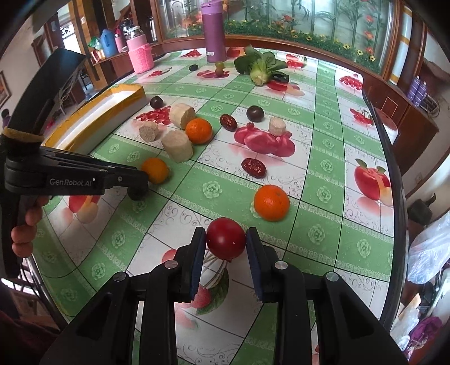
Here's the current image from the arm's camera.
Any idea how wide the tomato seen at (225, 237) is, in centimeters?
2.8 cm
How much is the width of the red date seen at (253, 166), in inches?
0.8 in
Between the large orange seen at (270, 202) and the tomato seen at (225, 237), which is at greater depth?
The large orange
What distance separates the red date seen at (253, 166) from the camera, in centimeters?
18.9 cm
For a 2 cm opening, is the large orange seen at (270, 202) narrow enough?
No
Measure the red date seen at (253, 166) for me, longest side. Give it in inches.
1.1 in
